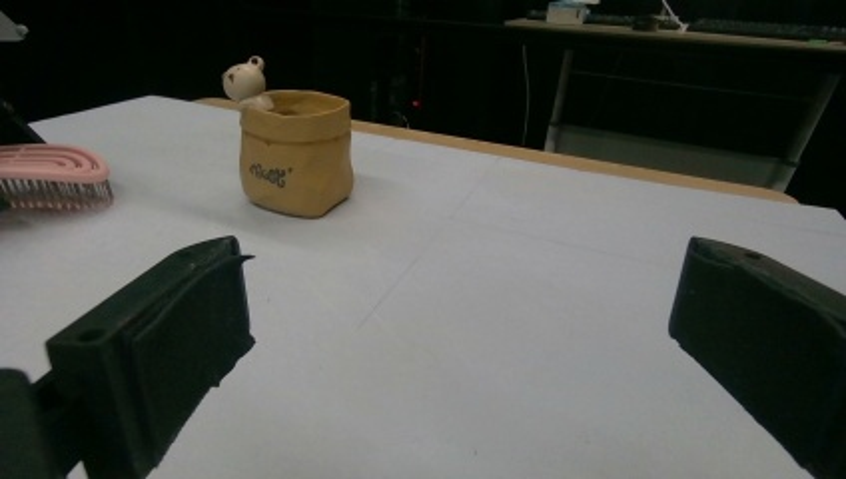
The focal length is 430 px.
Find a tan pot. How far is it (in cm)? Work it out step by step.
Pixel: (294, 136)
Endpoints: (242, 153), (348, 153)
Apparent size = 348 − 242 = 106 px
True size ≈ 7.6 cm
Distance from the camera = focal length × true size ÷ apparent size = 430 × 7.6 ÷ 106 = 30.8 cm
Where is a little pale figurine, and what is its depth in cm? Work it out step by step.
Pixel: (244, 84)
Endpoints: (226, 90), (263, 82)
Apparent size = √((263 − 226)² + (90 − 82)²) = 38 px
True size ≈ 2.5 cm
Distance from the camera = focal length × true size ÷ apparent size = 430 × 2.5 ÷ 38 = 28.3 cm
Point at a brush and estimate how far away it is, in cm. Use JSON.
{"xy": [54, 174], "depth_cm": 29.6}
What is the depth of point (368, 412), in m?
0.181
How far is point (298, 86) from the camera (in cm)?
145.6
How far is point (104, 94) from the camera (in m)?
1.189
